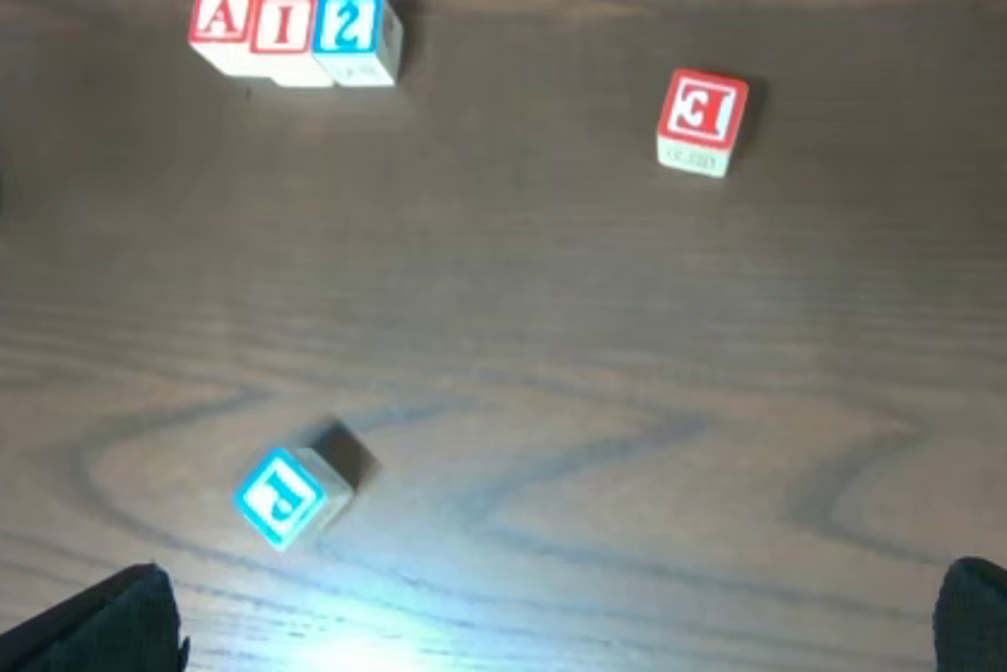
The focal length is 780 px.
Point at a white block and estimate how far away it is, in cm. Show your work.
Position in the image: (355, 18)
Edge pixels: (316, 38), (401, 38)
Apparent size = 401 − 316 = 85 px
Actual size ≈ 3.7 cm
Depth = focal length × actual size ÷ apparent size = 780 × 3.7 ÷ 85 = 34.0 cm
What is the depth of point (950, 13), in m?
0.33
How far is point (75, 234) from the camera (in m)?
0.38
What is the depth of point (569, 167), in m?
0.34
